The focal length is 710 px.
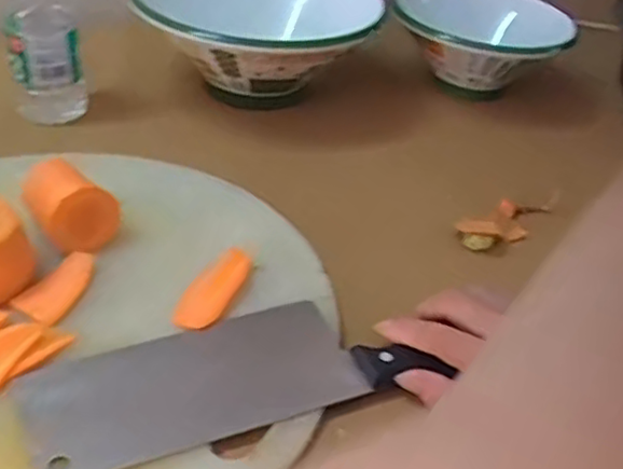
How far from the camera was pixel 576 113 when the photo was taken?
0.764 metres

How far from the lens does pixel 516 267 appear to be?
0.552m

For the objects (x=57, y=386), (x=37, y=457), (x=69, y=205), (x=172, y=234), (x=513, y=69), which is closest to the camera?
(x=37, y=457)

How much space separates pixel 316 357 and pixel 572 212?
0.955 feet

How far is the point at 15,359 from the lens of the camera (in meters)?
0.399

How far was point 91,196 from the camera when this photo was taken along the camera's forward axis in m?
0.459

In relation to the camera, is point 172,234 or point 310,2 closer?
point 172,234

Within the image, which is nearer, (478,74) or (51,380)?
(51,380)

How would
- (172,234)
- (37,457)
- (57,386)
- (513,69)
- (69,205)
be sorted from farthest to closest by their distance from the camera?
(513,69) → (172,234) → (69,205) → (57,386) → (37,457)

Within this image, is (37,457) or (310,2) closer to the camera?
(37,457)

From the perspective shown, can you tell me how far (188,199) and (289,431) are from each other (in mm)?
218

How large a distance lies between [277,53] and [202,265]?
0.196 meters

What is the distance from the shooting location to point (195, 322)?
1.429 feet

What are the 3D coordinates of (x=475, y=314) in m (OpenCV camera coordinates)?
(0.096, 0.047, 0.414)

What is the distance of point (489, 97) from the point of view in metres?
0.743

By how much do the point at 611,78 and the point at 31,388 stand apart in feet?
1.980

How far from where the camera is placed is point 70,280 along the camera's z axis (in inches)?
17.81

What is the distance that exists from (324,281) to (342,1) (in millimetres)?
341

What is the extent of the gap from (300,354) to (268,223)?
0.120 m

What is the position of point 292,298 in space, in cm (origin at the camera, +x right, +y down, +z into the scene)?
(-1.3, 4.3, 47.4)

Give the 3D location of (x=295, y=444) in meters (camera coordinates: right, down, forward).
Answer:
(-0.008, 0.111, 0.376)

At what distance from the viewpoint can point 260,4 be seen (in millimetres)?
732

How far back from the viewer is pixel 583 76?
70.8 centimetres
